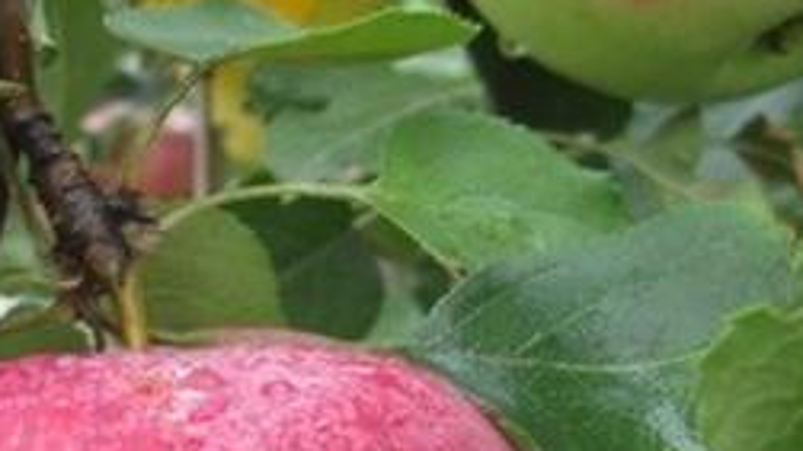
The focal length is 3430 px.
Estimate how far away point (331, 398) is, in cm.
36.0
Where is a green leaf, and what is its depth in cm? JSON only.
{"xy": [612, 347], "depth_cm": 38.3}
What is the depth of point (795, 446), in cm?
36.2
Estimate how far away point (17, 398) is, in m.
0.362
